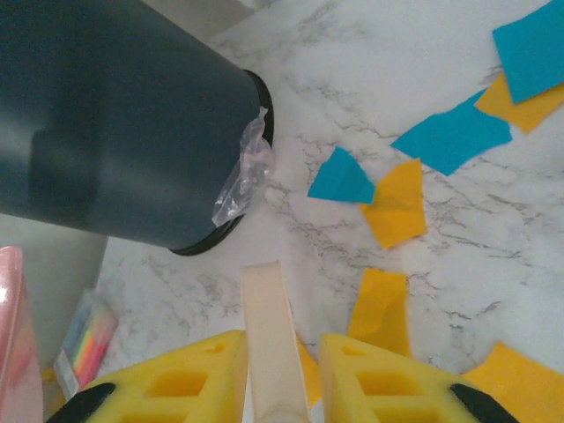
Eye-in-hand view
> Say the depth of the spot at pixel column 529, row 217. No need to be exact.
18 centimetres.
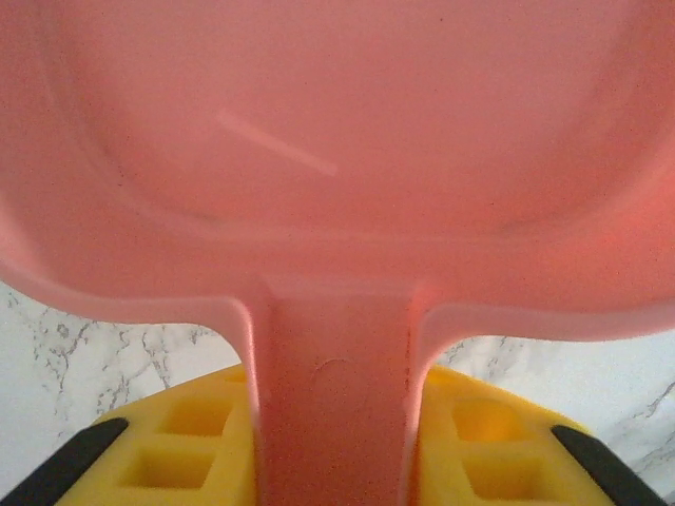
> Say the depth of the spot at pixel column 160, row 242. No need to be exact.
9 centimetres.
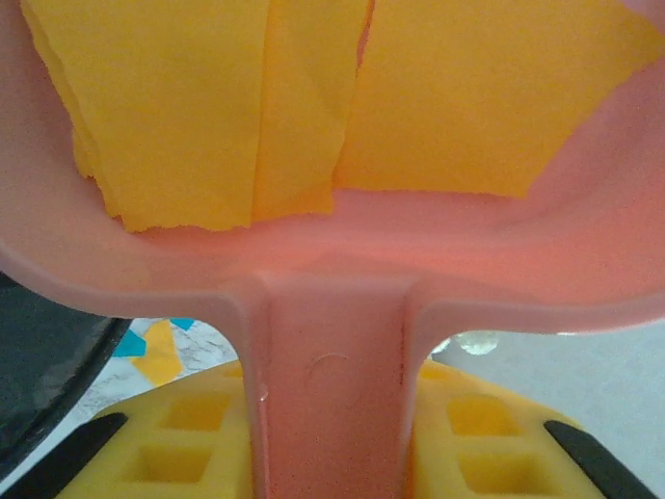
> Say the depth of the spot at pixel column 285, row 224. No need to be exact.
9 centimetres.
